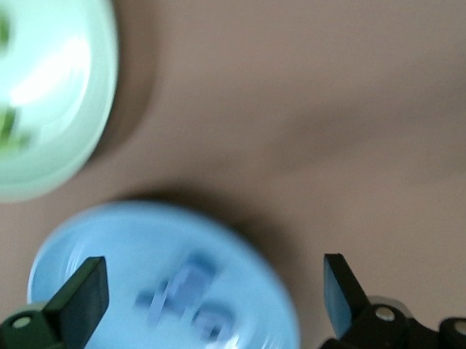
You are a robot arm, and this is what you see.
<question>If we only count the gripper's forward direction, how far is the green plate at 50,135 from the fingertips?</question>
<answer>8.4cm.</answer>
<question>I'm trying to aim at the green plate at 50,135 — tell me the sideways and up/down shift.</question>
<answer>Left by 11.4cm and up by 4.5cm.</answer>
